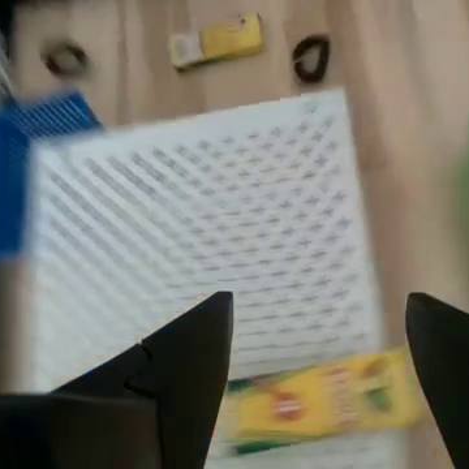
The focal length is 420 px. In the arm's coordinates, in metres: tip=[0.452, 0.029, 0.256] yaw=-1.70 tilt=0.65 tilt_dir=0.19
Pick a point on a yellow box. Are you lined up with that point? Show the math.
Yellow box: pixel (327, 399)
Where the gripper would land, going straight down: (355, 327)
Gap right in the image ≈ -0.014 m
Gap up in the image ≈ -0.035 m
Image right, in the arm's axes = (cos(yaw), sin(yaw)) = (cos(-1.70), sin(-1.70)) = (-0.129, -0.992)
Image up, in the arm's axes = (-sin(yaw), cos(yaw)) = (0.992, -0.129)
Move = gap right * image right + gap up * image up = -0.014 * (-0.129, -0.992) + (-0.035) * (0.992, -0.129) = (-0.033, 0.018) m
New position = tip + move = (0.452, 0.029) + (-0.033, 0.018) = (0.419, 0.047) m
Distance to move = sqrt((-0.033)^2 + 0.018^2) = 0.038 m
Lined up (within 0.02 m)? 0.038 >= 0.02, so no
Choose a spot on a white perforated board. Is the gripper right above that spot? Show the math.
White perforated board: pixel (189, 223)
Where the gripper would land, going straight down: (355, 327)
Gap right in the image ≈ -0.098 m
Gap up in the image ≈ 0.064 m
Image right, in the arm's axes = (cos(yaw), sin(yaw)) = (cos(-1.70), sin(-1.70)) = (-0.129, -0.992)
Image up, in the arm's axes = (-sin(yaw), cos(yaw)) = (0.992, -0.129)
Move = gap right * image right + gap up * image up = -0.098 * (-0.129, -0.992) + 0.064 * (0.992, -0.129) = (0.076, 0.089) m
New position = tip + move = (0.452, 0.029) + (0.076, 0.089) = (0.528, 0.118) m
Distance to move = sqrt(0.076^2 + 0.089^2) = 0.117 m
Lined up (within 0.02 m)? 0.117 >= 0.02, so no
